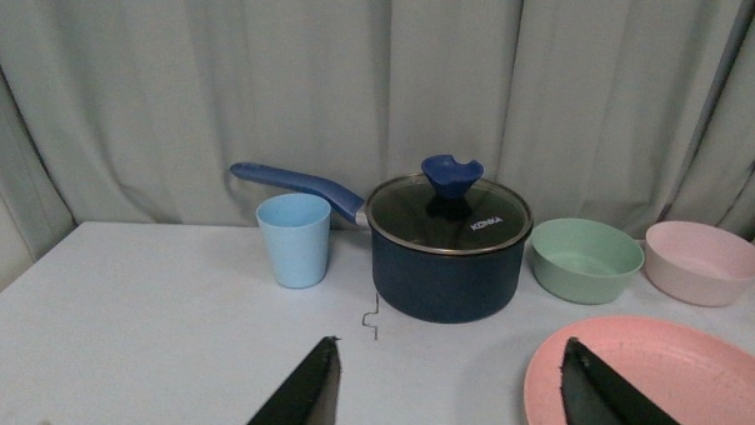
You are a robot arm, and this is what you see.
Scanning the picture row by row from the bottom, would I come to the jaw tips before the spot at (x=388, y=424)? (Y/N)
N

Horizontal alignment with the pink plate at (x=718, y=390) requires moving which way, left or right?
right

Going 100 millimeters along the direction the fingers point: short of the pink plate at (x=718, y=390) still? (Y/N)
Y

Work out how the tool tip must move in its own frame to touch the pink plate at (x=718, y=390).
right: 267 millimeters, then down: 255 millimeters, then forward: 221 millimeters

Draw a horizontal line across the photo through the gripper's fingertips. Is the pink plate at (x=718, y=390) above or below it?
below

